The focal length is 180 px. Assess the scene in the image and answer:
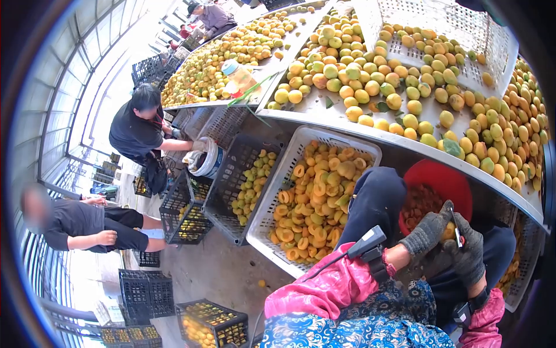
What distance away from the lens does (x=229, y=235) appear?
72.8 cm

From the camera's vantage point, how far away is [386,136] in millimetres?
357

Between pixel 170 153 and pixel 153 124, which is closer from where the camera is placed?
pixel 153 124

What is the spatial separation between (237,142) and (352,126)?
0.637 meters

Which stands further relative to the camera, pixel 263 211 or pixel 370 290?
pixel 263 211

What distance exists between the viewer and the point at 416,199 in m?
0.575

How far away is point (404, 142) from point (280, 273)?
82.5cm

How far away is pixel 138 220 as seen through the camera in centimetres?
112.3

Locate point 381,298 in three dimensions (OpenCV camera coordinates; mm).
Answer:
(212, 247, 290)

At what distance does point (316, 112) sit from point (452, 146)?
41.0 centimetres

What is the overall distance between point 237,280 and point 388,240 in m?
0.976

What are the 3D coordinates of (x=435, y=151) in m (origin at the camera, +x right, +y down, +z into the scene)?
(0.343, -0.077, 0.293)

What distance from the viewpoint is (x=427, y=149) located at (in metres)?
0.308

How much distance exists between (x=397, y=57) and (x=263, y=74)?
606 mm

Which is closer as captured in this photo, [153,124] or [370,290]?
[370,290]

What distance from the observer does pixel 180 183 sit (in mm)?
1332

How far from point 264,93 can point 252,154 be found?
44.9 centimetres

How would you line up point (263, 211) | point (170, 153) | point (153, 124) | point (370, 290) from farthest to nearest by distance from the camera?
point (170, 153)
point (153, 124)
point (263, 211)
point (370, 290)

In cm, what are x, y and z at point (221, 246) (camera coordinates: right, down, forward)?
(-43.1, 42.0, 111.5)

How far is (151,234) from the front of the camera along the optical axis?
4.556 ft

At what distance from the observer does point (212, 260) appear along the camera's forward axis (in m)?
1.143

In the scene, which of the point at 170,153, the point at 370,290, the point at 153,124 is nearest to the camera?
the point at 370,290

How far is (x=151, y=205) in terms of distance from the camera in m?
2.200
